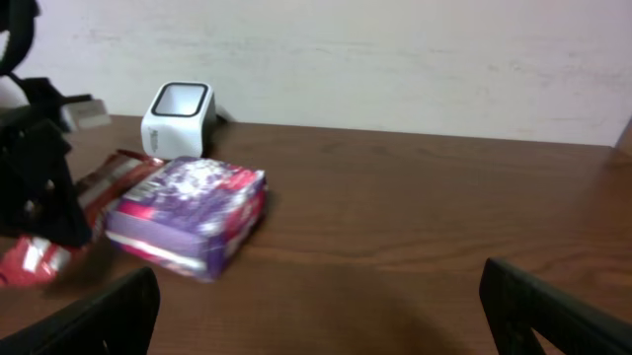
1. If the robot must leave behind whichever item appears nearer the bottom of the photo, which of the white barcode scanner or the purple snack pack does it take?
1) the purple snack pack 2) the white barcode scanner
2)
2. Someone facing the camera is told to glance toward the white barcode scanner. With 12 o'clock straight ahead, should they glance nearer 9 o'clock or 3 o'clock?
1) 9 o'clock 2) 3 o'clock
2)
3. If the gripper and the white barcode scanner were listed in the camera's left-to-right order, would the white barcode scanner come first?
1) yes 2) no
1)
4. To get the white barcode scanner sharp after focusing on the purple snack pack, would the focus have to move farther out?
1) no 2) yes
2)
